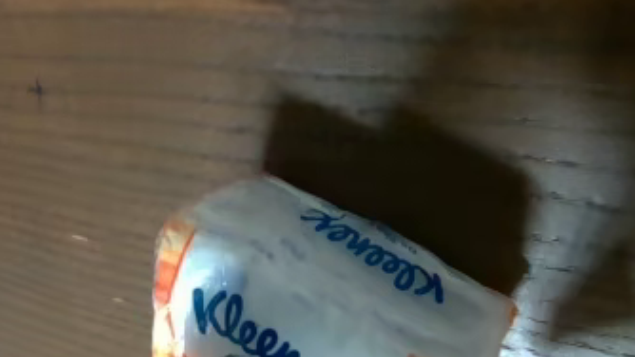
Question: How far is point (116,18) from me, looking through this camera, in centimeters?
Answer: 11.5

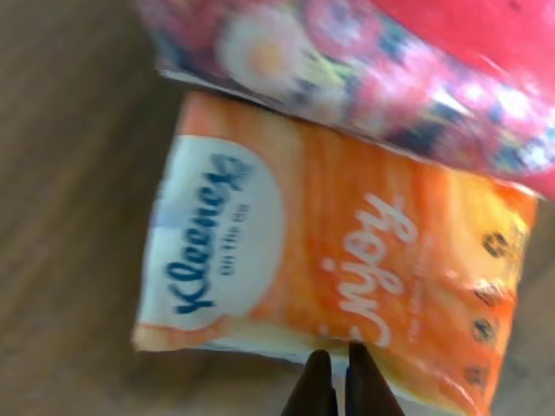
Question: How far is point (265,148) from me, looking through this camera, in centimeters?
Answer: 9.3

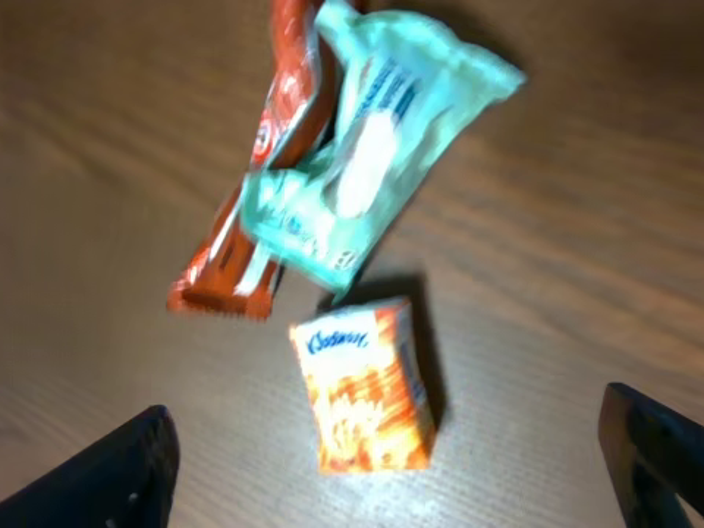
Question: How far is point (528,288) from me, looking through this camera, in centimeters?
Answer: 20.7

